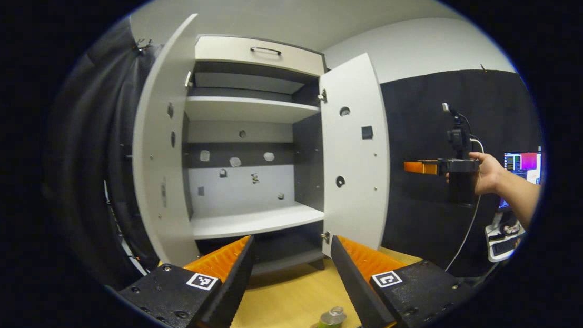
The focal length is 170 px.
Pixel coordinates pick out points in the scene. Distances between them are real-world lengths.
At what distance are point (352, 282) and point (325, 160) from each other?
1.702ft

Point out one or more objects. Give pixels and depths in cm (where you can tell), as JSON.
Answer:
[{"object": "white cabinet", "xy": [250, 130], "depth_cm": 73.3}, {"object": "cable", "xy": [470, 225]}, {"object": "monitor", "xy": [522, 161]}]

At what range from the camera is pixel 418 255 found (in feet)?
2.69

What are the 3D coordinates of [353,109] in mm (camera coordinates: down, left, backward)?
(-180, -180, -447)

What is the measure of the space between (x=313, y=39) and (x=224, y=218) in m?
2.46

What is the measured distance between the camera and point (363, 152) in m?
0.42

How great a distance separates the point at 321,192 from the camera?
2.021 ft

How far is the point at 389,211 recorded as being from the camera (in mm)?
1014

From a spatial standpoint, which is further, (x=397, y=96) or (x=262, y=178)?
(x=397, y=96)

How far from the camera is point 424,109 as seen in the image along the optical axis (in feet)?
3.42

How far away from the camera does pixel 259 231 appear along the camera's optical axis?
47.2 cm

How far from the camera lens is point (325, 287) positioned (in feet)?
1.58

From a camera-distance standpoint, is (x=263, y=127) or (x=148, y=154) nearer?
(x=148, y=154)

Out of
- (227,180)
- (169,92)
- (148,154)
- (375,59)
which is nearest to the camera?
(148,154)

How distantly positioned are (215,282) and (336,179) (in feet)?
1.64

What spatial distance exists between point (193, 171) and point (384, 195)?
0.68m

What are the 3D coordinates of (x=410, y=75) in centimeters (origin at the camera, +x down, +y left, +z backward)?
(-89.6, -105.1, -100.7)

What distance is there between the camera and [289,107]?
0.56 m
